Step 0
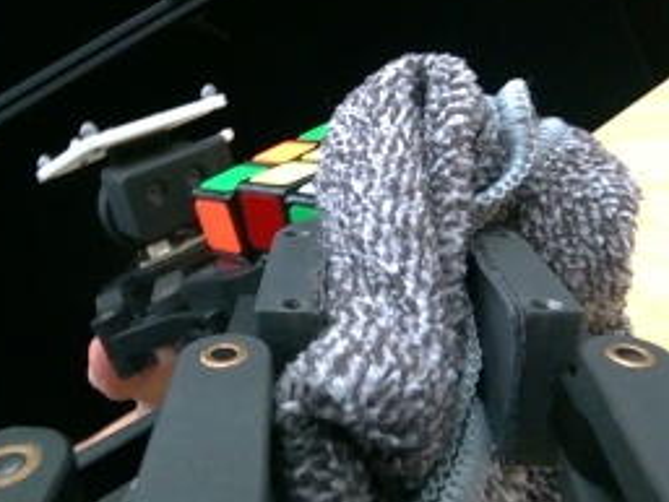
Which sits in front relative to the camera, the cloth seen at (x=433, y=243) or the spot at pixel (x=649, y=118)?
The cloth seen at (x=433, y=243).
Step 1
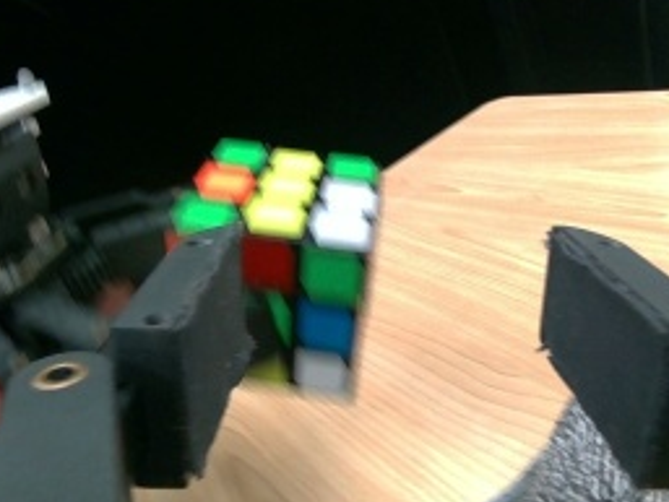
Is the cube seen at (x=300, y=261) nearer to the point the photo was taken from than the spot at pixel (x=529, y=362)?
Yes.
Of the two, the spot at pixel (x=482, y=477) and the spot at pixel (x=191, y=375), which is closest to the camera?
The spot at pixel (x=191, y=375).
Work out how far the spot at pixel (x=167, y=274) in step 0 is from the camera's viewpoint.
20.9 cm.
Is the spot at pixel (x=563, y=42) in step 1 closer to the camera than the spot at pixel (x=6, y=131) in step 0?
No.
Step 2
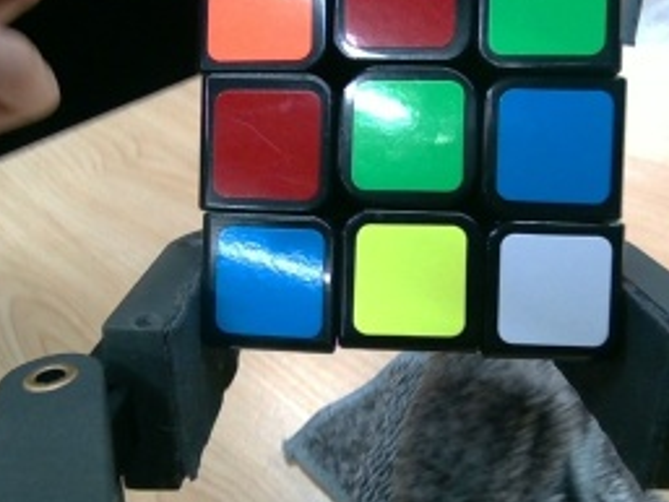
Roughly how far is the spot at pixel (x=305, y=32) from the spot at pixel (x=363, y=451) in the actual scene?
15.5 cm.
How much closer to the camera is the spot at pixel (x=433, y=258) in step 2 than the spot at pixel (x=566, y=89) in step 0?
111.1 cm.
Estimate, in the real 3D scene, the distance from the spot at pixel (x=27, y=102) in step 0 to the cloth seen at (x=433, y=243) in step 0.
98.3 cm.
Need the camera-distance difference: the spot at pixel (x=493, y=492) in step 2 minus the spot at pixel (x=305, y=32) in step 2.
8.0 cm.
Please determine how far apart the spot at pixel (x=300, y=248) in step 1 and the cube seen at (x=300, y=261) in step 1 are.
0.4 cm.
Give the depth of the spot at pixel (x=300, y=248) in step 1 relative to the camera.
14.7 cm.
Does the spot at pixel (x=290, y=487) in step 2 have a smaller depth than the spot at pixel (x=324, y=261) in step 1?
No.
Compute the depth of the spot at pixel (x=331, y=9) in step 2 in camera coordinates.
7.6 cm.
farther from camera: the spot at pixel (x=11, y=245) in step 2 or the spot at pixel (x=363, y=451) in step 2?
The spot at pixel (x=11, y=245) in step 2.
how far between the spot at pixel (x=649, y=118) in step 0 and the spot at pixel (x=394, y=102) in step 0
53.7 cm.
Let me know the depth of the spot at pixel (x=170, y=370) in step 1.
7.3 cm.
